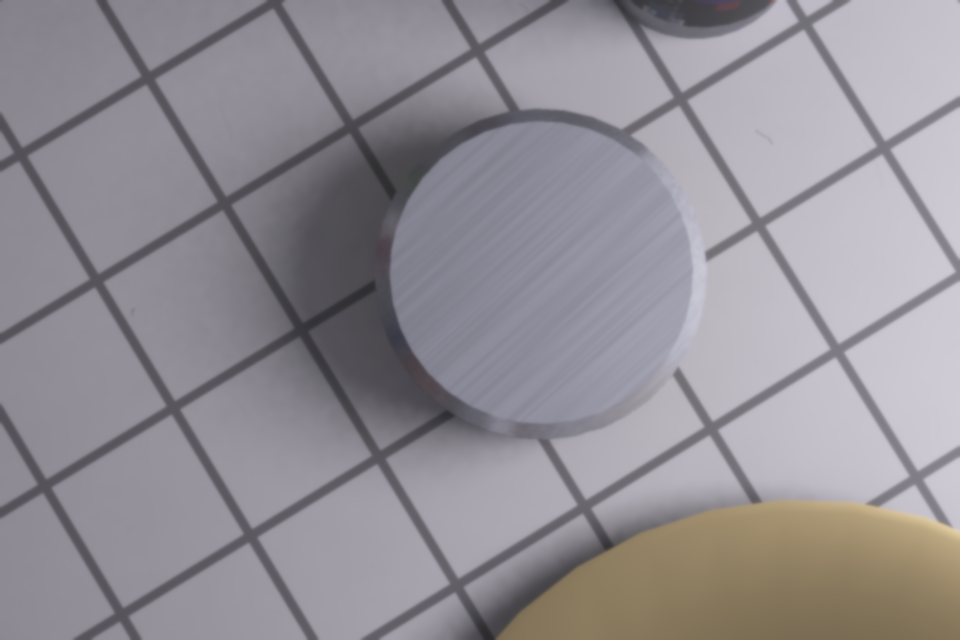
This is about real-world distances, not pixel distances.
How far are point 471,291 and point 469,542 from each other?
75mm

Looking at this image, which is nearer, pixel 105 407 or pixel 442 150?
pixel 442 150

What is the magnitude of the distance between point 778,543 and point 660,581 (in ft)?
0.107

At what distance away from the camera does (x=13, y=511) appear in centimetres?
47.6

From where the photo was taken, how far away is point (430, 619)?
476 mm

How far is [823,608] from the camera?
46.7 cm

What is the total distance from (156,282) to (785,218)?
17.3 centimetres

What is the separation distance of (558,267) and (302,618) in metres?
0.120

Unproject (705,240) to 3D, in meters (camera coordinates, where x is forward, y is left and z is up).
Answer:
(0.482, -0.062, 0.022)

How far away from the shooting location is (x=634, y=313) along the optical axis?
1.463ft

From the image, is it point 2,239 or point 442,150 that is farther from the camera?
point 2,239

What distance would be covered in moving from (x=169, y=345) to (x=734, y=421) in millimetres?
155

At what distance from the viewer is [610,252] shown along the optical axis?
0.447 metres

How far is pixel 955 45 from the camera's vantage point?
0.486 m

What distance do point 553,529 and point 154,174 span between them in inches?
5.74

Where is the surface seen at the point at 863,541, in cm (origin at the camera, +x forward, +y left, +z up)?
(46.4, -10.1, -5.8)

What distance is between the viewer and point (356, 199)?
482 millimetres

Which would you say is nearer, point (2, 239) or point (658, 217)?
point (658, 217)

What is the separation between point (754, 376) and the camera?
1.576 ft

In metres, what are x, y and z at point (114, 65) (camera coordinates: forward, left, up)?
(0.483, 0.100, 0.070)

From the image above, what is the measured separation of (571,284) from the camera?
1.463 feet
